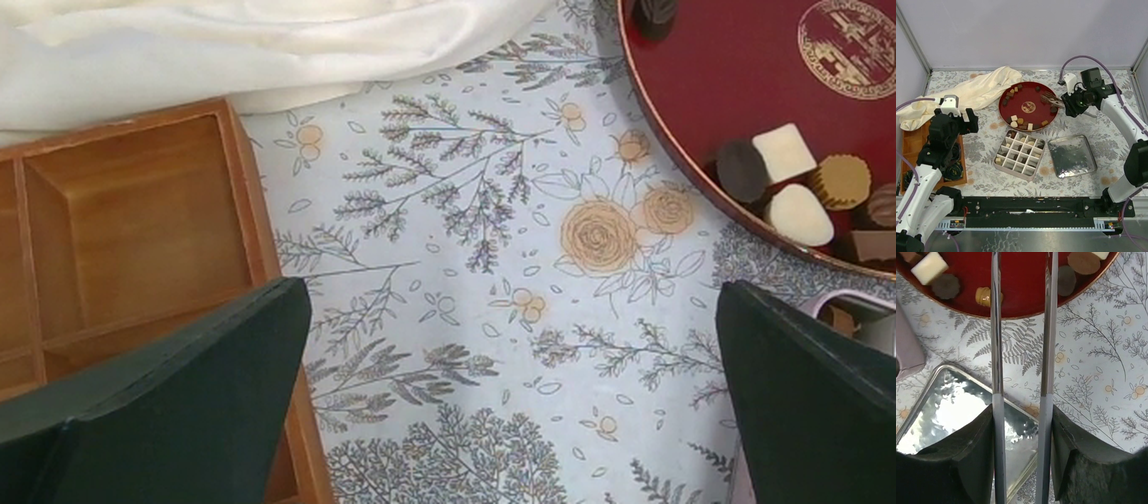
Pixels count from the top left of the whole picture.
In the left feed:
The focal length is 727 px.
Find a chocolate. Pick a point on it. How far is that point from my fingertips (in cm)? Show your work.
Where the fingertips would meet: at (513, 292), depth ≈ 14.9 cm
Chocolate: at (818, 185), depth ≈ 37.5 cm
Ahead = object depth - fingertip depth = 37.5 - 14.9 = 22.6 cm
Right of the fingertips ≈ 15.5 cm
Down from the fingertips ≈ -2.7 cm
Straight-line distance = √(ahead² + right² + down²) = √(22.6² + 15.5² + (-2.7)²) = 27.5 cm
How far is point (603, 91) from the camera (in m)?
0.40
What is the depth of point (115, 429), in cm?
7.9
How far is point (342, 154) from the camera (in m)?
0.37
